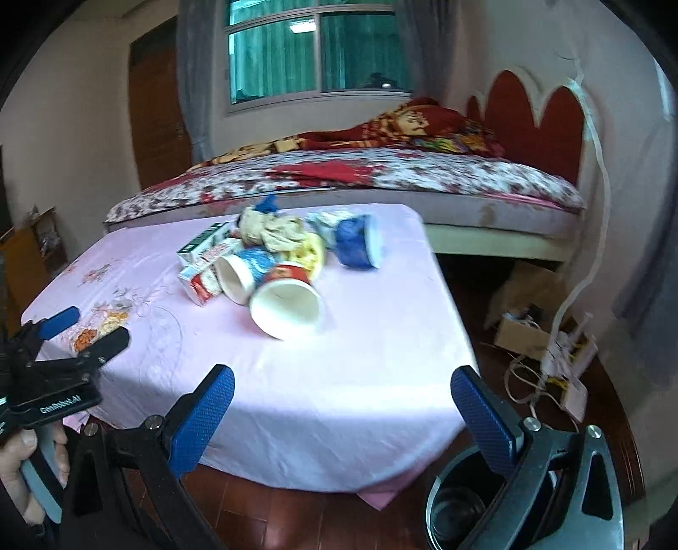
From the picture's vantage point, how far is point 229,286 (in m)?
0.35

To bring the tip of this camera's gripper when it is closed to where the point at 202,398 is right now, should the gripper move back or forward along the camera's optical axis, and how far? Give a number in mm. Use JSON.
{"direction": "back", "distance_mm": 48}

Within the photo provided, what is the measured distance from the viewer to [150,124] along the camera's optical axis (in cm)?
165.9

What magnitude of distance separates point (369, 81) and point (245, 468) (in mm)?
2542

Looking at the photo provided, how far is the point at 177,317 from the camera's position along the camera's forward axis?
32.0 cm

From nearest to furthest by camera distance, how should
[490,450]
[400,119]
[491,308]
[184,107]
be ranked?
[490,450], [491,308], [400,119], [184,107]

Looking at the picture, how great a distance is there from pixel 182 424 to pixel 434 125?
1.58 meters

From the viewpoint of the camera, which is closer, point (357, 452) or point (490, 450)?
point (490, 450)

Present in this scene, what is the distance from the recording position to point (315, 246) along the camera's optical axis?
38.3 centimetres

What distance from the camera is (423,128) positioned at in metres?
1.20

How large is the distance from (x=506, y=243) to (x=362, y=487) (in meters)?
0.82

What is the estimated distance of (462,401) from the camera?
95 mm

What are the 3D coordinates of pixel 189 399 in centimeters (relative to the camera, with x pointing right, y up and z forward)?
(-5.7, -4.0, 7.9)

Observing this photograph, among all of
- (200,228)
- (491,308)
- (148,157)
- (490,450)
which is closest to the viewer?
(490,450)

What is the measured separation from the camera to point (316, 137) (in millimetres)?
1463

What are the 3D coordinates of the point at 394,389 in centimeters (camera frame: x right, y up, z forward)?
(4.8, -8.8, 22.0)

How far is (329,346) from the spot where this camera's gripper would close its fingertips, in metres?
0.14

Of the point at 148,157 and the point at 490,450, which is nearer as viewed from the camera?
the point at 490,450

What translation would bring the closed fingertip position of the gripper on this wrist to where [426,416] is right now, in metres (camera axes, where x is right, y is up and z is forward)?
(0.076, -0.076, 0.079)

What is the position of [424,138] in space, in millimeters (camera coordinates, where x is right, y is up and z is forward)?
(471, 877, 1244)

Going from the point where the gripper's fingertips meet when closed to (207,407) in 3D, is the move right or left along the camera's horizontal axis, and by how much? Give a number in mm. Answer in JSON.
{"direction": "left", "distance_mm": 53}

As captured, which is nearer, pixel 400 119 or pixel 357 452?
pixel 357 452

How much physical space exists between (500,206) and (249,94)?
2238 millimetres

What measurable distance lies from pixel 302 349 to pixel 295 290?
2.44 inches

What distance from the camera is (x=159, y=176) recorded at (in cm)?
199.7

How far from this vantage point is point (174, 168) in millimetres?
1947

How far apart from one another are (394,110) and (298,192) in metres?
1.38
